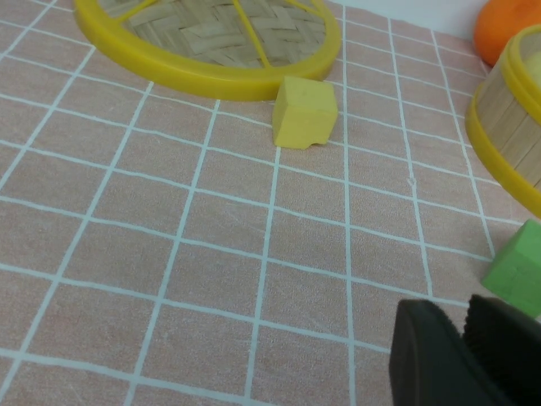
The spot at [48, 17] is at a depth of 37.5 centimeters.
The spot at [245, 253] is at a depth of 27.3 centimeters.
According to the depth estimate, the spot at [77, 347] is 21.2 centimeters from the camera.
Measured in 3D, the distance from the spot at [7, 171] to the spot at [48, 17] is 16.4 centimeters.
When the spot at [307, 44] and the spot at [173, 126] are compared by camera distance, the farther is the spot at [307, 44].
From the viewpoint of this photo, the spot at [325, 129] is 34.0 centimeters away.
